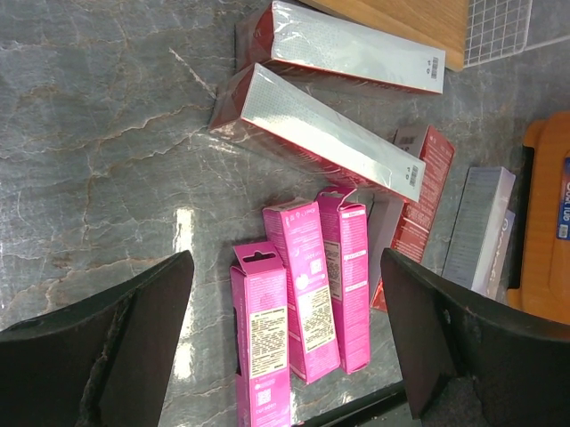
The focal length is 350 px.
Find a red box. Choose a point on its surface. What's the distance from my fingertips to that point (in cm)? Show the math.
Where the fingertips would meet: pixel (286, 258), depth ≈ 14.9 cm
Red box: pixel (398, 226), depth ≈ 34.2 cm
Forward = object depth − fingertip depth = 34.2 − 14.9 = 19.3 cm
Right of the fingertips ≈ 10.8 cm
Down from the fingertips ≈ -0.7 cm
Straight-line distance = √(forward² + right² + down²) = √(19.3² + 10.8² + (-0.7)²) = 22.1 cm
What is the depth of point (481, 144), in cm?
48.9
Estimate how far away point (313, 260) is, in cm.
29.4
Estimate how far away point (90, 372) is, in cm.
7.2
